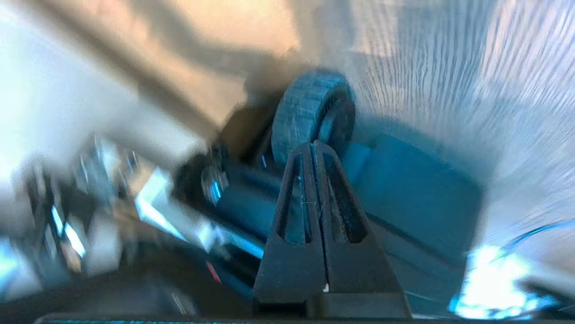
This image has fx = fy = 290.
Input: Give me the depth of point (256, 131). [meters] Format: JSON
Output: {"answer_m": 0.434}
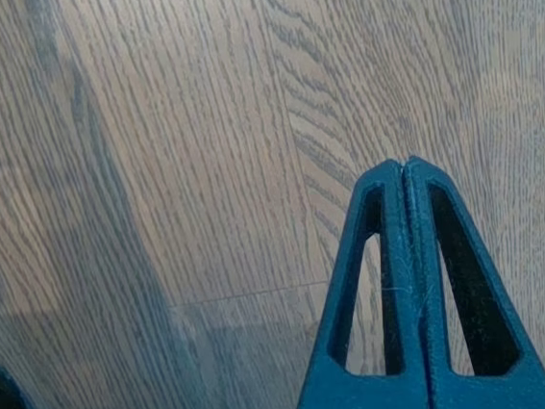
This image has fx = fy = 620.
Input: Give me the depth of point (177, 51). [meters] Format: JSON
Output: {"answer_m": 0.404}
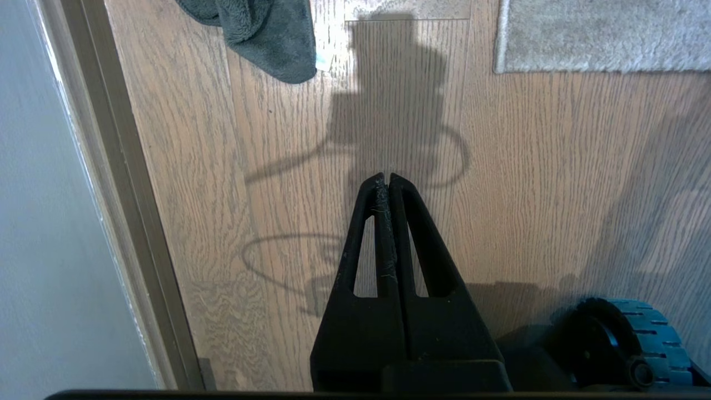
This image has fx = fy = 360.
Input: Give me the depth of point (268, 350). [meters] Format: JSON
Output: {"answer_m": 0.562}
